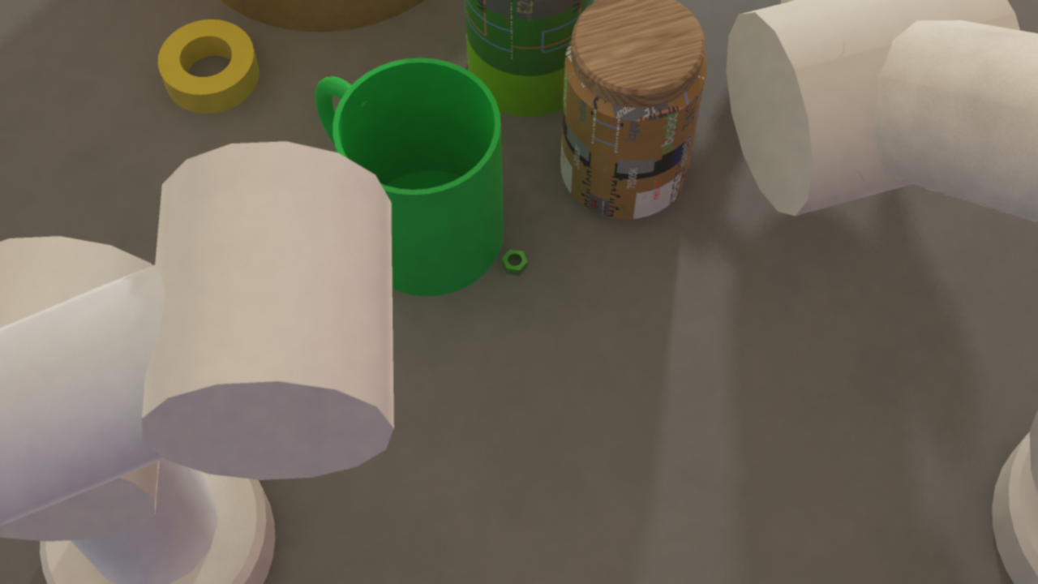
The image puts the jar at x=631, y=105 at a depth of 26.9 inches.
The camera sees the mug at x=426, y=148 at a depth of 30.4 inches.
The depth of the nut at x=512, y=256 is 30.1 inches.
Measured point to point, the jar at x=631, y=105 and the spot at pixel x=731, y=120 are 5.9 inches apart.
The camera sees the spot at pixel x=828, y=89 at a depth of 23.3 inches.
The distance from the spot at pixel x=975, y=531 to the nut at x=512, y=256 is 11.4 inches.
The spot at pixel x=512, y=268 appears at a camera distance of 29.8 inches.
